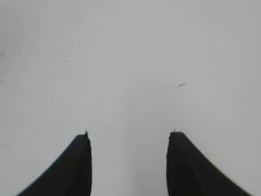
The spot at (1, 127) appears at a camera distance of 37.3 centimetres.
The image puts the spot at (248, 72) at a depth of 40.2 centimetres.
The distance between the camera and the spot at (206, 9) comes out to 47.1 centimetres.
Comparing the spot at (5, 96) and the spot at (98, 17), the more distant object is the spot at (98, 17).
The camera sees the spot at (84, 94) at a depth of 39.4 centimetres.
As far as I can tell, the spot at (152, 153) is 34.5 centimetres from the camera.
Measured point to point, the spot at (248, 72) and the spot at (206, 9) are 13.2 centimetres apart.
